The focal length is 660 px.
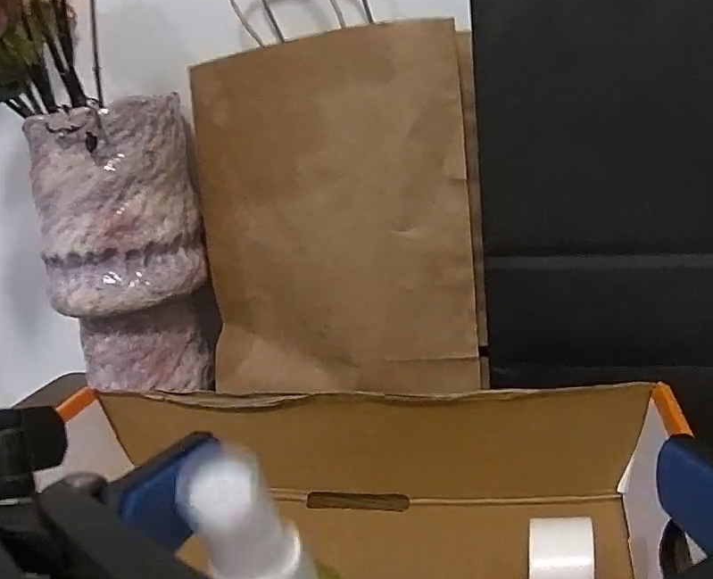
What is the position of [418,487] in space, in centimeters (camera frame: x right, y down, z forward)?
(3.2, 11.0, 35.6)

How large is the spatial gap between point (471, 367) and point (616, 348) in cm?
10.3

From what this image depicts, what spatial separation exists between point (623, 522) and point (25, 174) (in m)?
0.618

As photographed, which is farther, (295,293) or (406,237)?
(295,293)

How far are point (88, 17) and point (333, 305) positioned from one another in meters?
0.341

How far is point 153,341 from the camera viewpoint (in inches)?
19.12

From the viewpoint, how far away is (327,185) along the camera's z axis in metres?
0.430

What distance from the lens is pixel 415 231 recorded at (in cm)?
41.6

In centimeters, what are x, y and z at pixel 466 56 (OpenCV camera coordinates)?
(6.8, -15.0, 40.4)

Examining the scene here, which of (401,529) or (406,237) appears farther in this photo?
(406,237)

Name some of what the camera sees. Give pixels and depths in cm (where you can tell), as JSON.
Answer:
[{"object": "white tape roll", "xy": [559, 566], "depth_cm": 23.6}, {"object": "green spray bottle", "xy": [255, 540]}]

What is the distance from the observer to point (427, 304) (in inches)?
16.57

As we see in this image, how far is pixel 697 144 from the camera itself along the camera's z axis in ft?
0.993

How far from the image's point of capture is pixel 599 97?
316 mm

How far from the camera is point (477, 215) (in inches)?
16.10

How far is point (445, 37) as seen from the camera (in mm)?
396

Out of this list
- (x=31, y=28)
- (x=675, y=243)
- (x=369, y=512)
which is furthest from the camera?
(x=31, y=28)
